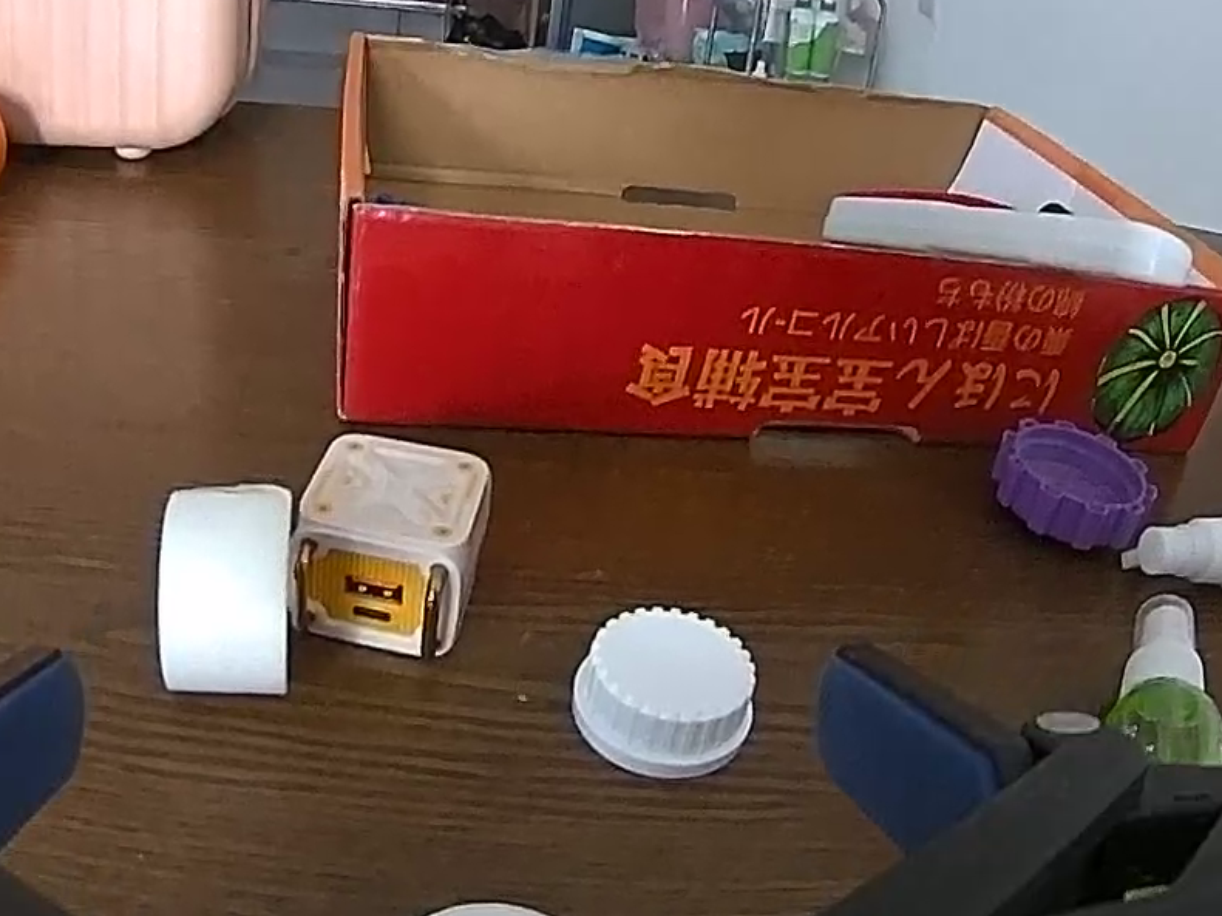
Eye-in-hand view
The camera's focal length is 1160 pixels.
(1) Teleop here, how wide is the white ribbed cap so I can set the jaws? Reply in plain English.
Solution: 1.6 in or so.
